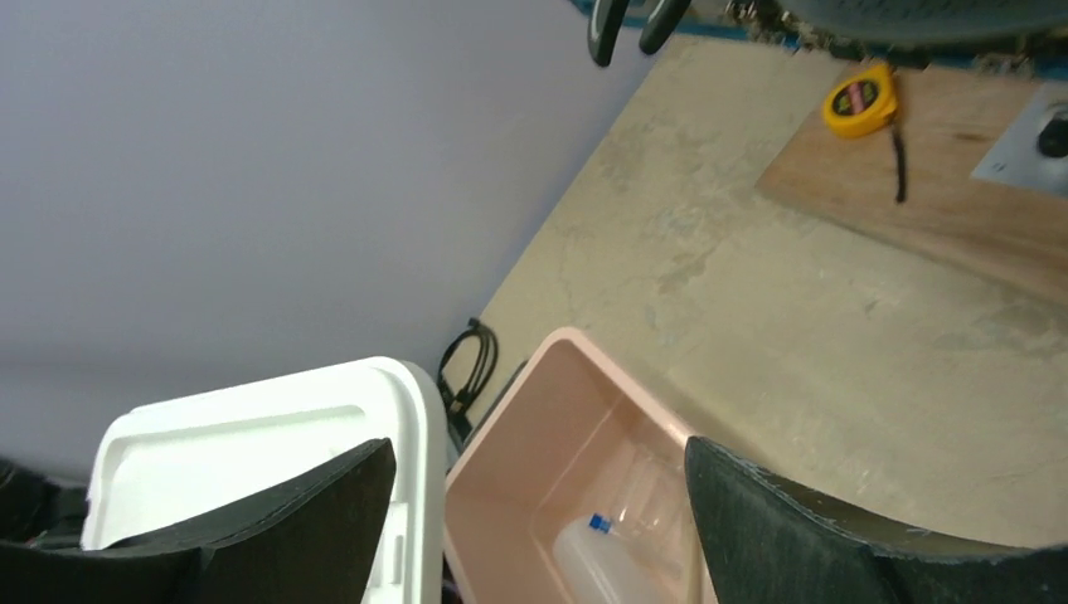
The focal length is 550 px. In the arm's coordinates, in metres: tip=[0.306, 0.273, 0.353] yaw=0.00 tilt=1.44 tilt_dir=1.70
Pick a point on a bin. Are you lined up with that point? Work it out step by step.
Bin: pixel (542, 403)
Where the gripper would land if it went straight down: (906, 598)
Offset right in the picture ≈ -0.204 m
Offset up in the picture ≈ 0.168 m
Picture right, in the arm's axes = (cos(yaw), sin(yaw)) = (cos(0.00), sin(0.00)) = (1.000, 0.000)
Picture up, in the arm's axes = (-sin(yaw), cos(yaw)) = (0.000, 1.000)
Move = offset right × picture right + offset up × picture up = -0.204 × (1.000, 0.000) + 0.168 × (0.000, 1.000) = (-0.204, 0.168) m
Target = tip + move = (0.306, 0.273) + (-0.204, 0.168) = (0.102, 0.441) m
Length of the move = √((-0.204)² + 0.168²) = 0.264 m
Lined up (within 0.02 m)? 0.264 ≥ 0.02, so no
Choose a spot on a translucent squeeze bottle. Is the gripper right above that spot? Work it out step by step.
Translucent squeeze bottle: pixel (603, 564)
Where the gripper would land if it went straight down: (906, 598)
Offset right in the picture ≈ -0.206 m
Offset up in the picture ≈ 0.047 m
Picture right, in the arm's axes = (cos(yaw), sin(yaw)) = (cos(0.00), sin(0.00)) = (1.000, 0.000)
Picture up, in the arm's axes = (-sin(yaw), cos(yaw)) = (0.000, 1.000)
Move = offset right × picture right + offset up × picture up = -0.206 × (1.000, 0.000) + 0.047 × (0.000, 1.000) = (-0.206, 0.047) m
Target = tip + move = (0.306, 0.273) + (-0.206, 0.047) = (0.100, 0.320) m
Length of the move = √((-0.206)² + 0.047²) = 0.211 m
Lined up (within 0.02 m)? 0.211 ≥ 0.02, so no
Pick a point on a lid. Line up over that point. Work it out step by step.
Lid: pixel (241, 454)
Where the gripper would land if it went straight down: (906, 598)
Offset right in the picture ≈ -0.176 m
Offset up in the picture ≈ 0.042 m
Picture right, in the arm's axes = (cos(yaw), sin(yaw)) = (cos(0.00), sin(0.00)) = (1.000, 0.000)
Picture up, in the arm's axes = (-sin(yaw), cos(yaw)) = (0.000, 1.000)
Move = offset right × picture right + offset up × picture up = -0.176 × (1.000, 0.000) + 0.042 × (0.000, 1.000) = (-0.176, 0.042) m
Target = tip + move = (0.306, 0.273) + (-0.176, 0.042) = (0.130, 0.315) m
Length of the move = √((-0.176)² + 0.042²) = 0.181 m
Already lined up (within 0.02 m)? 0.181 ≥ 0.02, so no
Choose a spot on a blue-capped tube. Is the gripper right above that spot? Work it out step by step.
Blue-capped tube: pixel (601, 521)
Where the gripper would land if it went straight down: (906, 598)
Offset right in the picture ≈ -0.202 m
Offset up in the picture ≈ 0.080 m
Picture right, in the arm's axes = (cos(yaw), sin(yaw)) = (cos(0.00), sin(0.00)) = (1.000, 0.000)
Picture up, in the arm's axes = (-sin(yaw), cos(yaw)) = (0.000, 1.000)
Move = offset right × picture right + offset up × picture up = -0.202 × (1.000, 0.000) + 0.080 × (0.000, 1.000) = (-0.202, 0.080) m
Target = tip + move = (0.306, 0.273) + (-0.202, 0.080) = (0.104, 0.353) m
Length of the move = √((-0.202)² + 0.080²) = 0.217 m
Lined up (within 0.02 m)? 0.217 ≥ 0.02, so no
